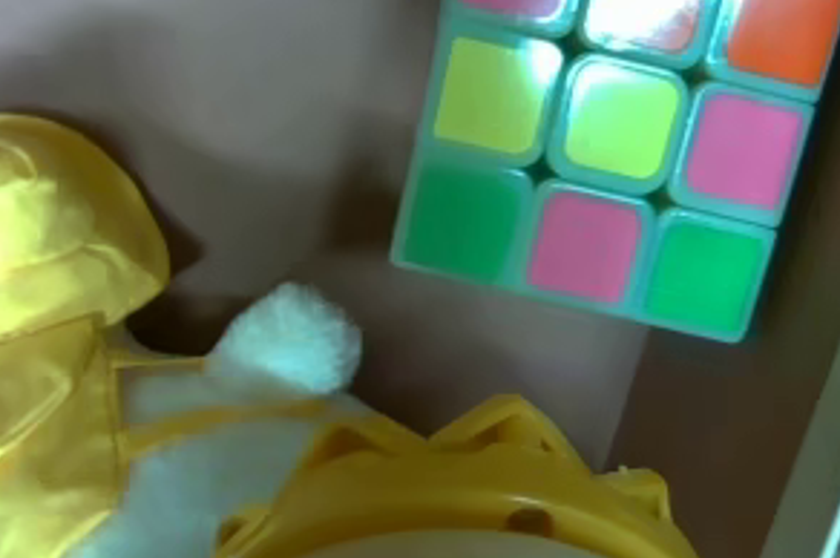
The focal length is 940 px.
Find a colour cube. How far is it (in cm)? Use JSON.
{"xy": [634, 53], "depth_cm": 13.5}
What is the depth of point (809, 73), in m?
0.14
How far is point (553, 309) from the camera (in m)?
0.20
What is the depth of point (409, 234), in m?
0.14
